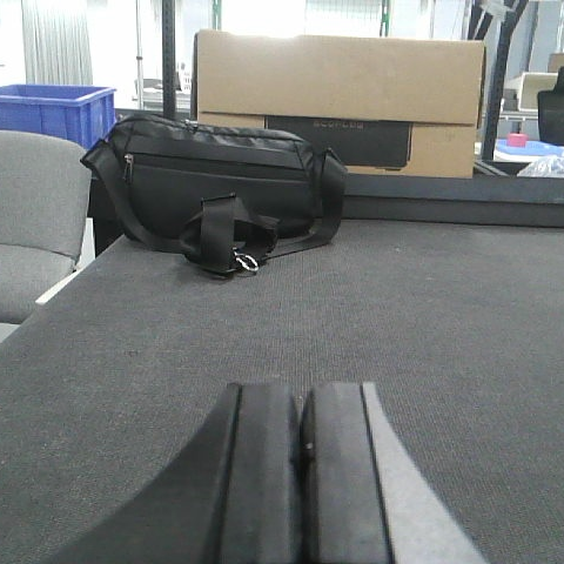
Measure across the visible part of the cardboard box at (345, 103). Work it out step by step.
True size ≈ 43.8 cm
Endpoints: (195, 98), (478, 109)
Size in pixels = √((478 − 195)² + (109 − 98)²) = 283 px
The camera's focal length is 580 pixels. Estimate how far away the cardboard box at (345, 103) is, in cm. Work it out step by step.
Distance from the camera = focal length × true size / size in pixels = 580 × 43.8 / 283 = 89.8 cm
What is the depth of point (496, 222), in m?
0.93
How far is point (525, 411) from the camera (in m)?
0.42
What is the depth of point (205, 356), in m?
0.48
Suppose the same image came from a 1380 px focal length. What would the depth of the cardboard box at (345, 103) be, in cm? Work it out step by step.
Distance from the camera = focal length × true size / size in pixels = 1380 × 43.8 / 283 = 213.6 cm
